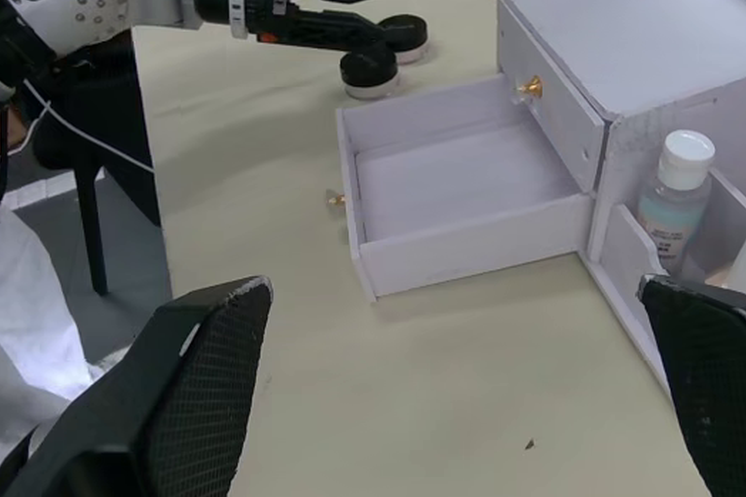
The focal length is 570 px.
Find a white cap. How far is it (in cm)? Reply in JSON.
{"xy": [688, 153], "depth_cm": 25.3}
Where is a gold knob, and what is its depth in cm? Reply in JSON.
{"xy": [533, 89], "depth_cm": 33.8}
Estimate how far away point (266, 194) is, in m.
0.425
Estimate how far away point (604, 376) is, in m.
0.306
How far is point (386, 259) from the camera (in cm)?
32.9
